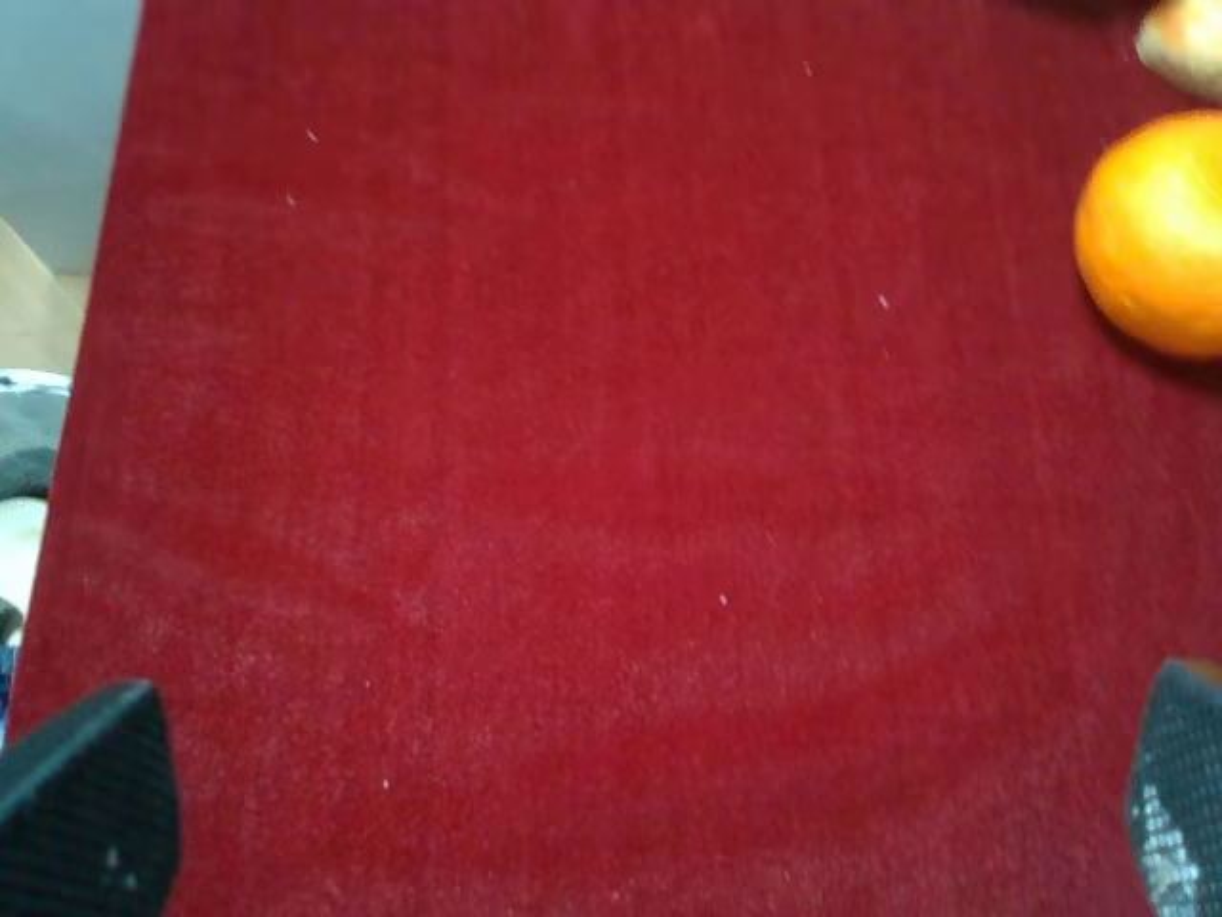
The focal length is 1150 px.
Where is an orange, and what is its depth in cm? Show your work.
Location: (1161, 234)
Endpoints: (1147, 125), (1147, 344)
Size in the image = 344 − 125 = 219 px
True size ≈ 7.1 cm
Distance from the camera = focal length × true size ÷ size in the image = 1150 × 7.1 ÷ 219 = 37.3 cm
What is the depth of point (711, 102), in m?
0.424
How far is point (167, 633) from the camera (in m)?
0.357
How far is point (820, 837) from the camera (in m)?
0.339
